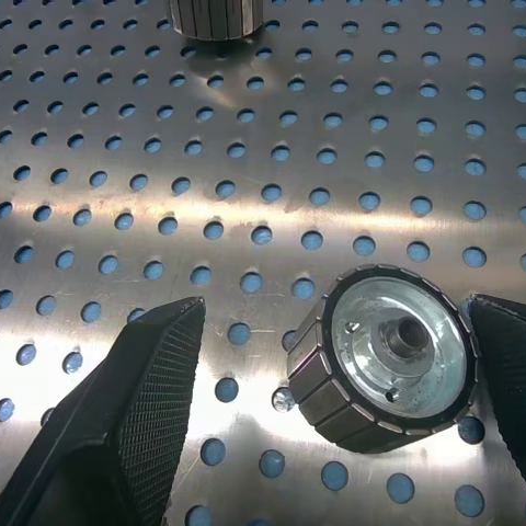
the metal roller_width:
42 millimetres
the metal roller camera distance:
92 millimetres
